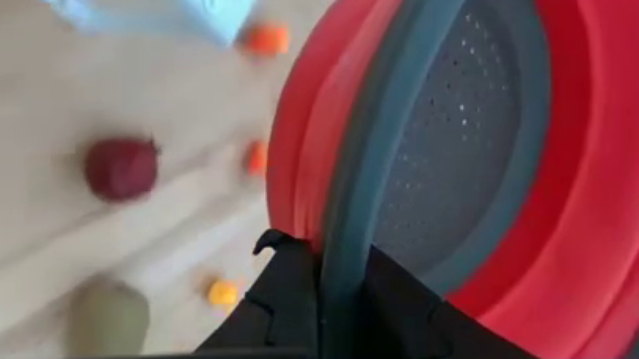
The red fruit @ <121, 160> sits 325 mm from the camera.
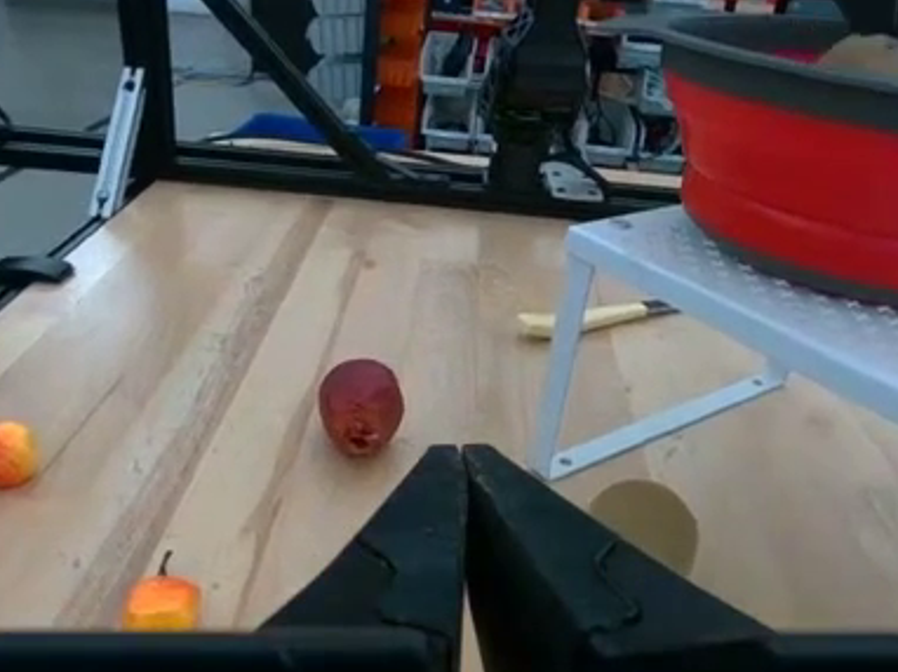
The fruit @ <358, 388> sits 389 mm from the camera.
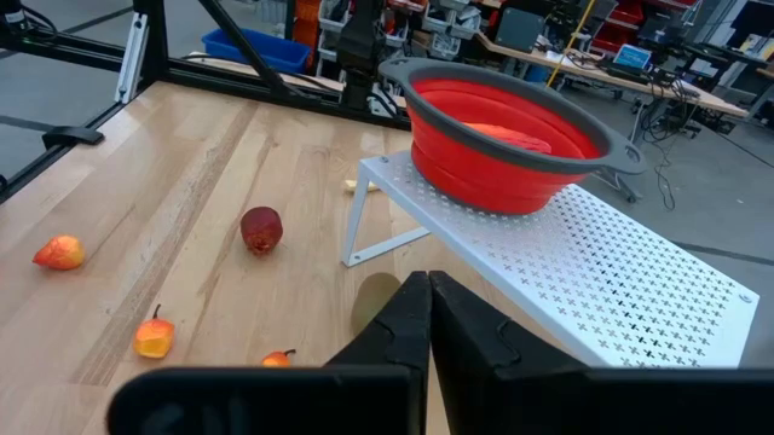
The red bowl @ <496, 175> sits 299 mm from the camera.
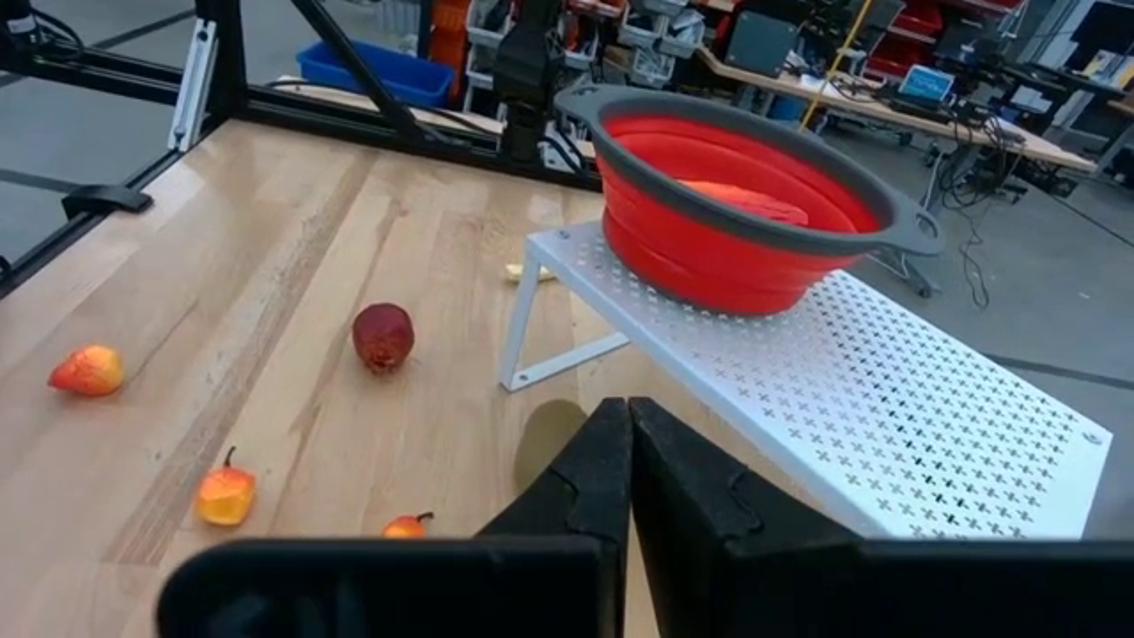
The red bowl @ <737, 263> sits 299 mm from the camera.
